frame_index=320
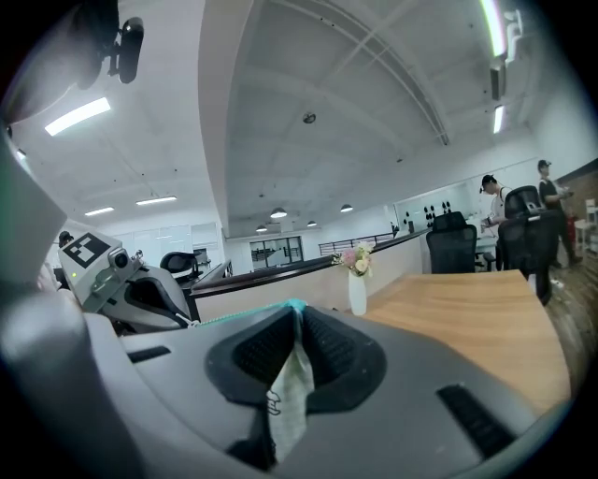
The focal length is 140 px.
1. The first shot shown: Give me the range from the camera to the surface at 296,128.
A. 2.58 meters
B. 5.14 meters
A.
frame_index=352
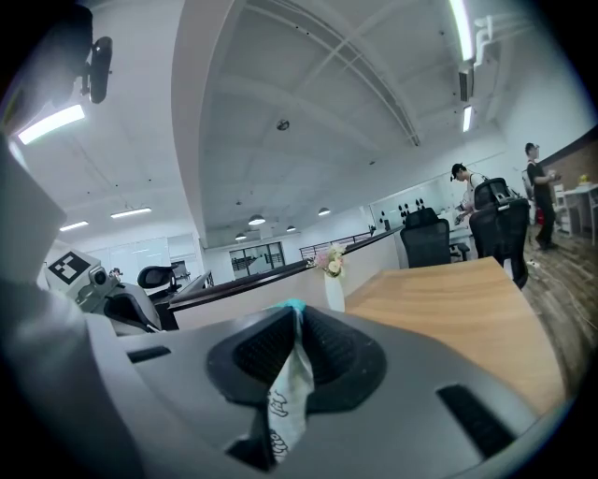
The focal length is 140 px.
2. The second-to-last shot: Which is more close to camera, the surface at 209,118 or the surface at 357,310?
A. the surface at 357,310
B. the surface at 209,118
A.
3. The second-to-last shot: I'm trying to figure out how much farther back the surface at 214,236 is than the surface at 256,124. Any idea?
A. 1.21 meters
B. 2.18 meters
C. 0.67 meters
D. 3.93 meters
B.
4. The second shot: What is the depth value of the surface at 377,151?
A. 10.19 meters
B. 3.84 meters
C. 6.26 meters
B.
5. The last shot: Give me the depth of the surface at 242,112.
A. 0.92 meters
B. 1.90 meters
B.
